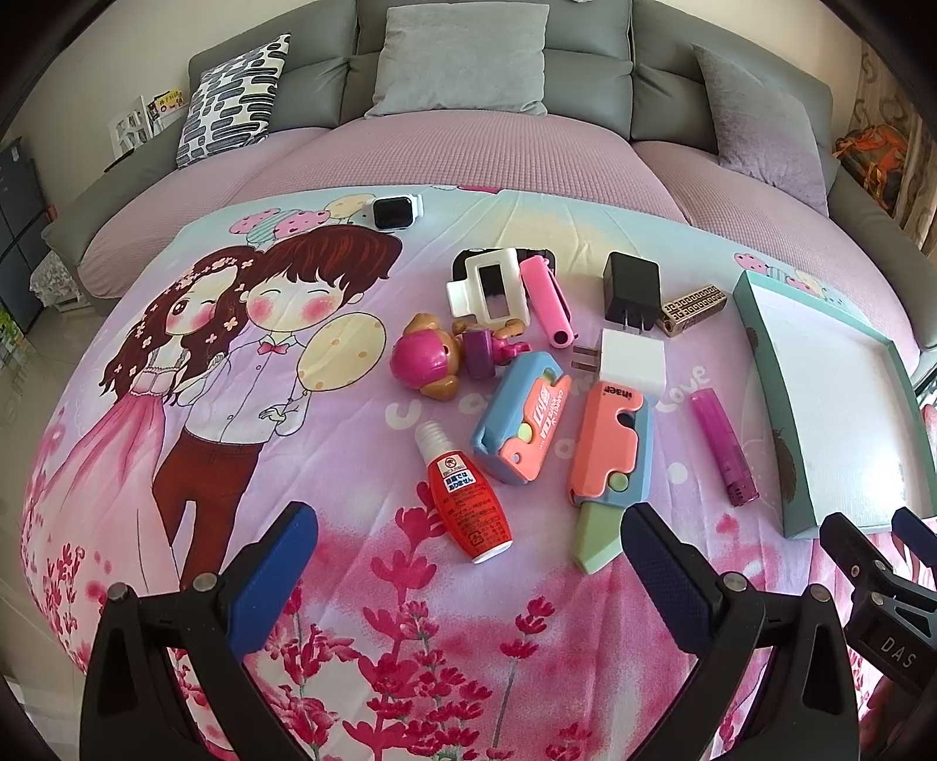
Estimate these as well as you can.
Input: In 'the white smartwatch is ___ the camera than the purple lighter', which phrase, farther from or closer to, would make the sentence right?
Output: Farther from
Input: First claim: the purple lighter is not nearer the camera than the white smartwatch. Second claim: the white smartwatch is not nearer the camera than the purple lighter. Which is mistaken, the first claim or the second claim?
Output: The first claim
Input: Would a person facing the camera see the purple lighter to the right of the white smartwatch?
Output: No
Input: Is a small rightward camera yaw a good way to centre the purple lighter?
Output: Yes
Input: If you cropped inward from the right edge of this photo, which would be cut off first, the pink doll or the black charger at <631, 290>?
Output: The black charger
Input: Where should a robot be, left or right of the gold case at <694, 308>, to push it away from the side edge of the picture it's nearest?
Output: Right
